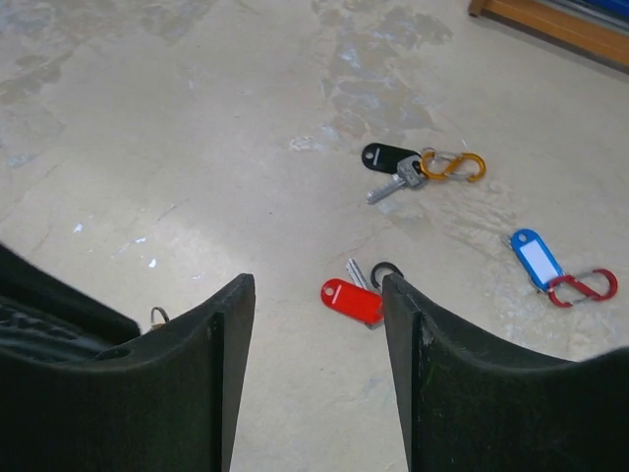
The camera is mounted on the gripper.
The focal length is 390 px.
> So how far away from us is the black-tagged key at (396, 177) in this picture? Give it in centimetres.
Around 30.0 centimetres
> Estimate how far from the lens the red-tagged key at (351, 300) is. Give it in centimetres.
Around 28.0 centimetres
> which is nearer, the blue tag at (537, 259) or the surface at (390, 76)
The blue tag at (537, 259)
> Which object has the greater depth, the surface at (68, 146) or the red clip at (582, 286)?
The surface at (68, 146)
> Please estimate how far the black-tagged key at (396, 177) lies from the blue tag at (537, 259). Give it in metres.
Around 0.118 metres
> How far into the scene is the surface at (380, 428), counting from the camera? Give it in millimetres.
Around 264 millimetres
